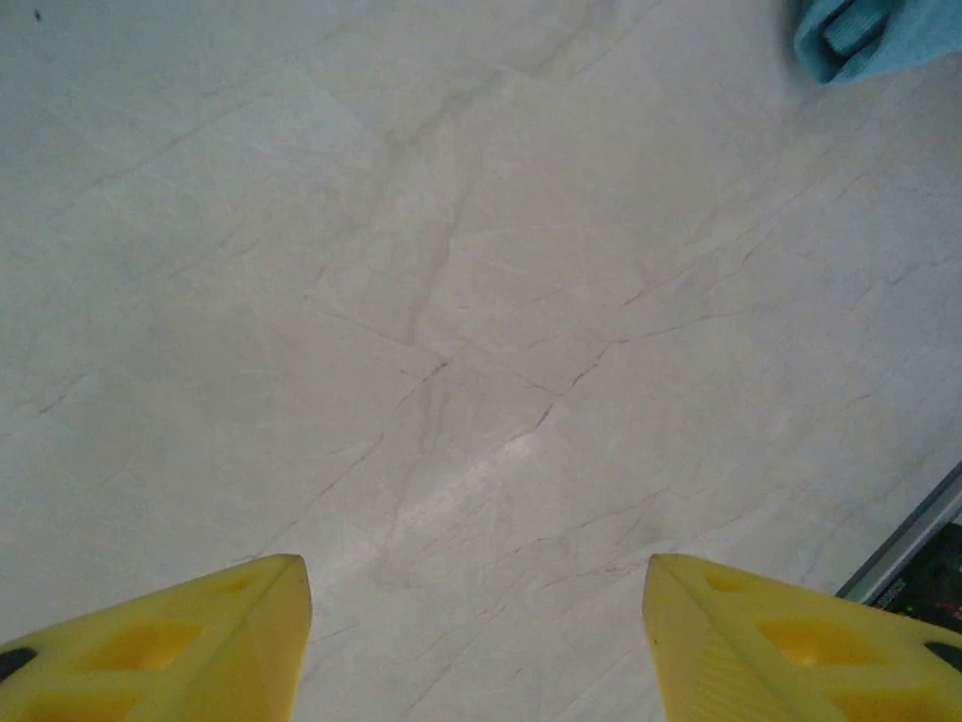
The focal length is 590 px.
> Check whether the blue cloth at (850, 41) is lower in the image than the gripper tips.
No.
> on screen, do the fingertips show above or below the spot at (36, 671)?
Above.
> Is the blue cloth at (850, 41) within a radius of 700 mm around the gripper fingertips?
Yes.
